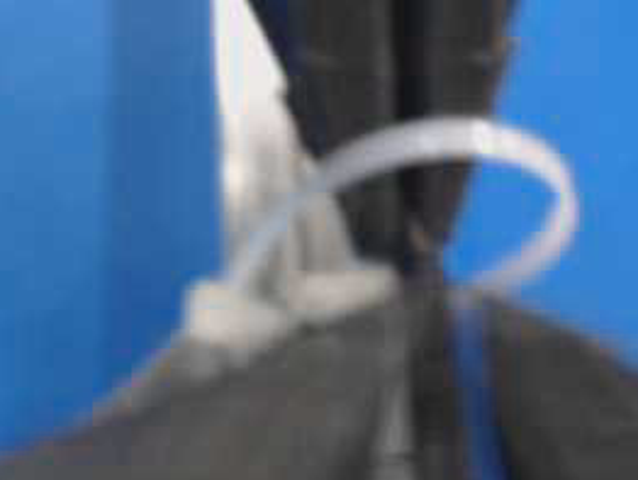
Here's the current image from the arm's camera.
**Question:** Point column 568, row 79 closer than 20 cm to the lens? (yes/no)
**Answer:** No.

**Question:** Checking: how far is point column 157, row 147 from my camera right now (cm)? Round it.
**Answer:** 30 cm.

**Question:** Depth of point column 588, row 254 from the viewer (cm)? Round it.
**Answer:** 29 cm.

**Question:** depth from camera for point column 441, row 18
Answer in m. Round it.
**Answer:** 0.18 m.

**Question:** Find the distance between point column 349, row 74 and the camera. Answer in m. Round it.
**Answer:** 0.19 m.

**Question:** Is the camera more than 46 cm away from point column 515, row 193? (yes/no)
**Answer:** No.

